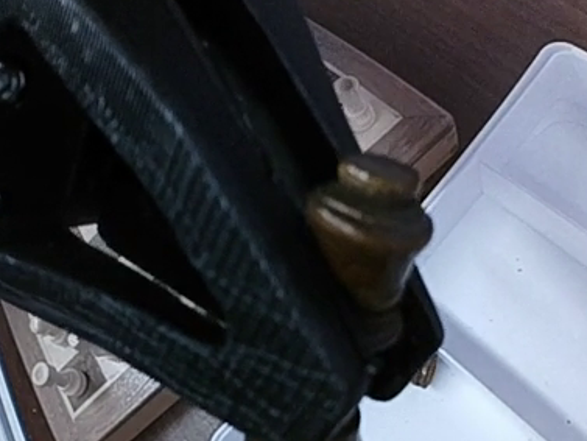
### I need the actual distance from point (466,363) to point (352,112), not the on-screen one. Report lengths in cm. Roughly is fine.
14 cm.

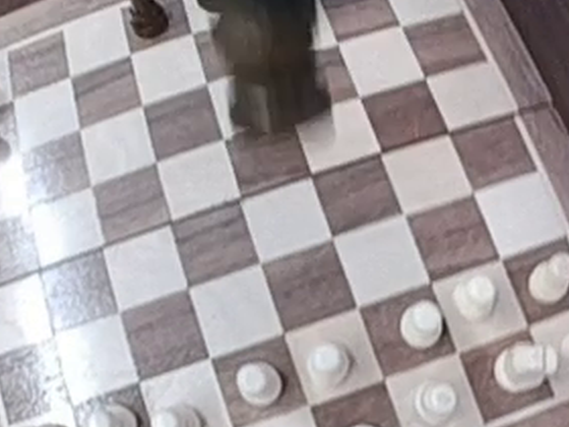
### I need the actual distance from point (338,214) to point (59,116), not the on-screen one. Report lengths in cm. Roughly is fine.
14 cm.

